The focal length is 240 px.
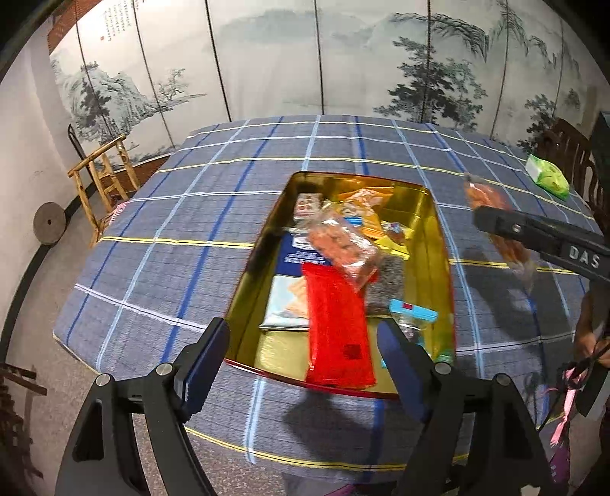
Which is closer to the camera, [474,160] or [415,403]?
[415,403]

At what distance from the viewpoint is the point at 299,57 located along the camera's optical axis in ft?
2.58

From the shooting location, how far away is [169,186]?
1.336 ft

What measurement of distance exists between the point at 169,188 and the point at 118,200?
1.79 metres

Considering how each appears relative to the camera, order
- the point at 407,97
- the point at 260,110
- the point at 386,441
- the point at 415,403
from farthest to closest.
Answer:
the point at 260,110 > the point at 407,97 > the point at 386,441 > the point at 415,403

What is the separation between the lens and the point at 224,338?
10.3cm

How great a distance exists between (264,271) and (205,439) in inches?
7.06

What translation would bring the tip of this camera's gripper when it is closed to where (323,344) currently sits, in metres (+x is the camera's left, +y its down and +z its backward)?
(-0.016, 0.031, -0.042)

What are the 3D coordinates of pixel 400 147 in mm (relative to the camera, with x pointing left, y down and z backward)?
(-208, -240, -431)

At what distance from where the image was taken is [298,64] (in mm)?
812

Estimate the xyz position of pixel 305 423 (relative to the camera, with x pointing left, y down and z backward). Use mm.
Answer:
(-1, 134, -158)

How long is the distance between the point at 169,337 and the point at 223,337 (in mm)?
158

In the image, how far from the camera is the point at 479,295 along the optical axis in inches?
8.31

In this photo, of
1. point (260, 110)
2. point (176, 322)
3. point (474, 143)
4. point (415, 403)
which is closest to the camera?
point (415, 403)

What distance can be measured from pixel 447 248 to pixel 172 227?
39.0 centimetres

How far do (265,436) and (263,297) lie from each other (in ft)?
0.44

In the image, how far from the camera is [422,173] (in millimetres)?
362

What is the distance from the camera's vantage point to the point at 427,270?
237mm

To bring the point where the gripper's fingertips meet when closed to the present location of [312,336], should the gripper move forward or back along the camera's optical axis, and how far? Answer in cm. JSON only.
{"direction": "forward", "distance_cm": 4.7}

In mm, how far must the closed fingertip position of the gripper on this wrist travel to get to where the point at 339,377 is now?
69

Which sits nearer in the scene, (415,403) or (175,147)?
(415,403)

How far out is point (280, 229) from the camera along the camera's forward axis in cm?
26.2

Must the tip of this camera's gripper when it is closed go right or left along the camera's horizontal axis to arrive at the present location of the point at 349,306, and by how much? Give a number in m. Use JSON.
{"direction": "right", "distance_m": 0.040}

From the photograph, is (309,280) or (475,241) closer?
(309,280)

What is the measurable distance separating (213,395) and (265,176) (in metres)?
0.34

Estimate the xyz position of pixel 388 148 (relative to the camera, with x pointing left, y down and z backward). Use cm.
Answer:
(-17.6, -22.9, -42.4)

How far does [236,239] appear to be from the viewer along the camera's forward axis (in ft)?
0.95
